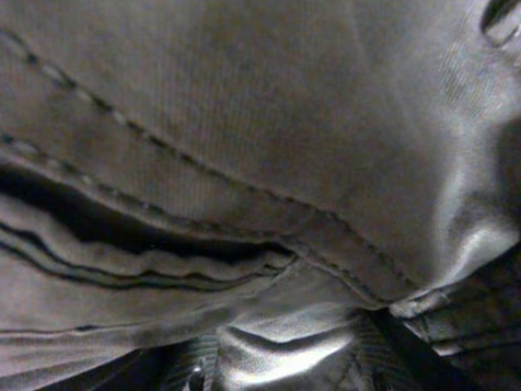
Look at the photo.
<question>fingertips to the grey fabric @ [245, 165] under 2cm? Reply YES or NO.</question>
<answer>NO</answer>
